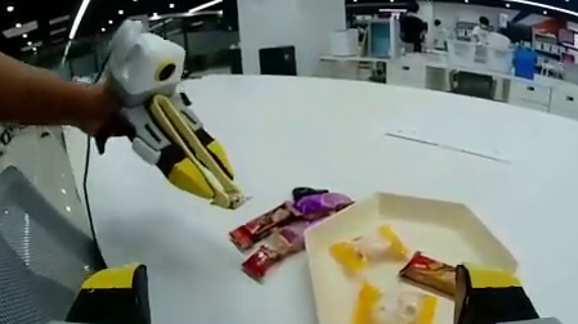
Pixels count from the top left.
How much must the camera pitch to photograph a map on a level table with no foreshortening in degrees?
64
